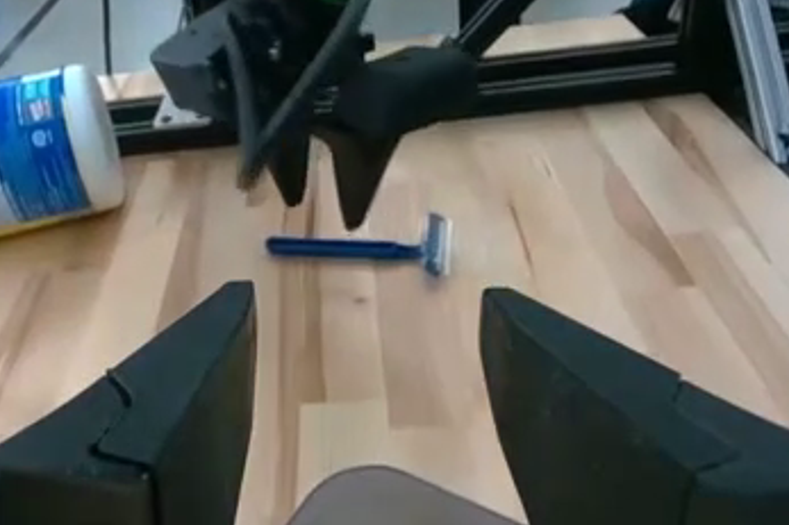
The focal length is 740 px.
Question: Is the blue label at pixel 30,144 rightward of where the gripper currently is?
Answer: no

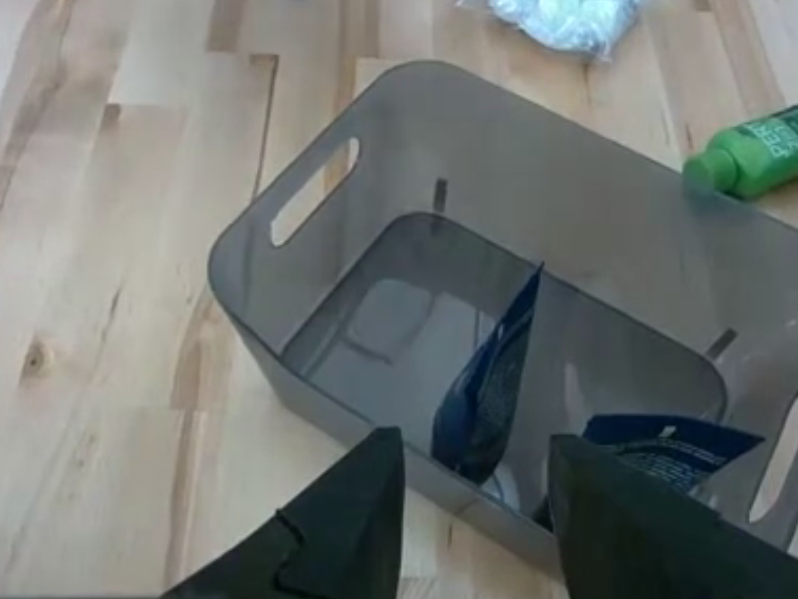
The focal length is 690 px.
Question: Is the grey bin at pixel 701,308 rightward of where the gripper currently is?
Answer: yes

